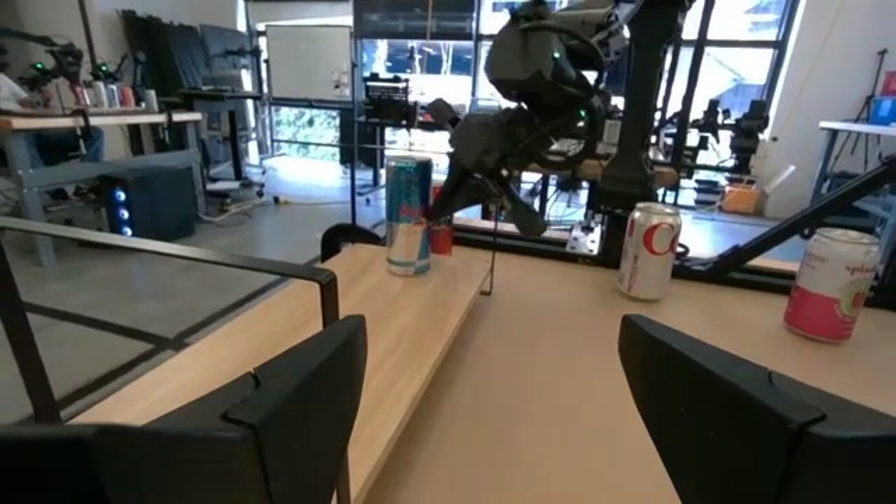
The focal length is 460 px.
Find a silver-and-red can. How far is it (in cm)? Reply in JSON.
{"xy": [837, 266], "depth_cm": 48.8}
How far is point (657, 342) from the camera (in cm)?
9.1
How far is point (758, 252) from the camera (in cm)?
64.1
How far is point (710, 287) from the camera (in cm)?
65.9
